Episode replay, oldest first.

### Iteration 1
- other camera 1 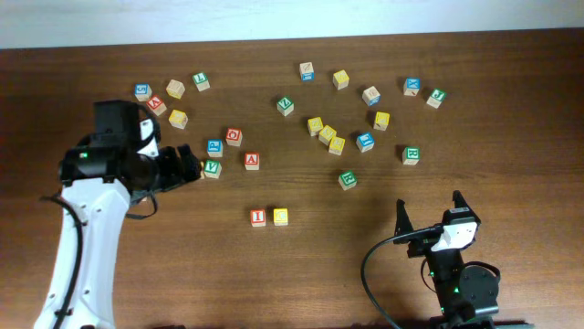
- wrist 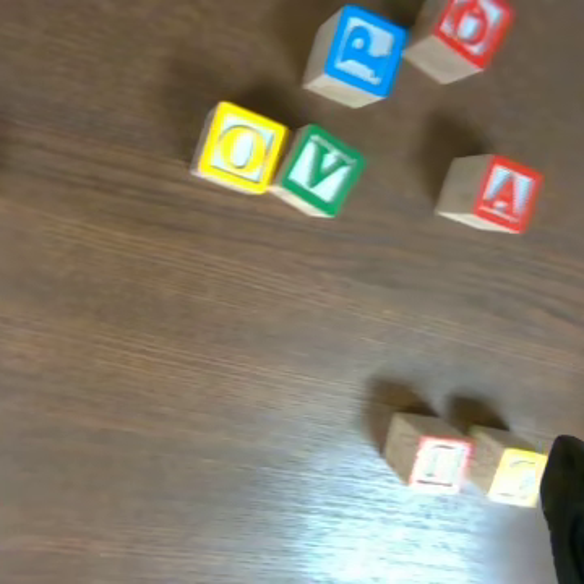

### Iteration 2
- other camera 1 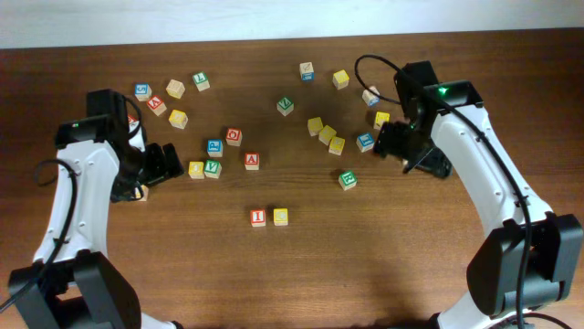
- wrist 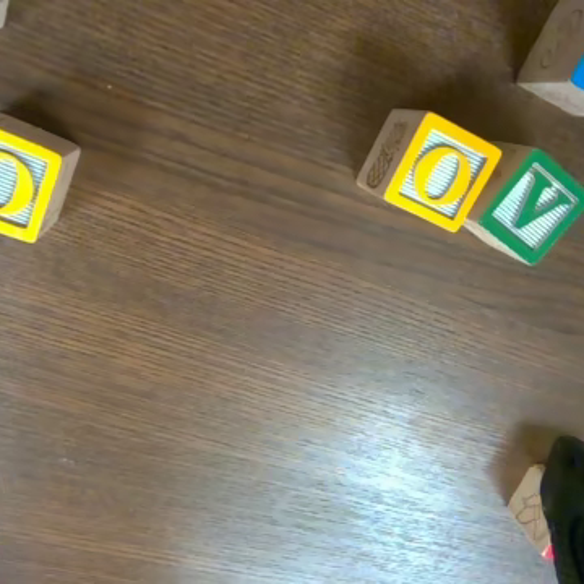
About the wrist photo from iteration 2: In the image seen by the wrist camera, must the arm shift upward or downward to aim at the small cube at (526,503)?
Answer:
down
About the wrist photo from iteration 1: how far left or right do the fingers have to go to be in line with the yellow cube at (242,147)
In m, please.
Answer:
left by 0.003 m
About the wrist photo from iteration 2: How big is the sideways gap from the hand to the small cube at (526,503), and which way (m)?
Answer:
right by 0.134 m
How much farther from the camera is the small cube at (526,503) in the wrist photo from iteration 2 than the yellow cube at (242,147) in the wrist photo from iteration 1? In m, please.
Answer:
0.034 m
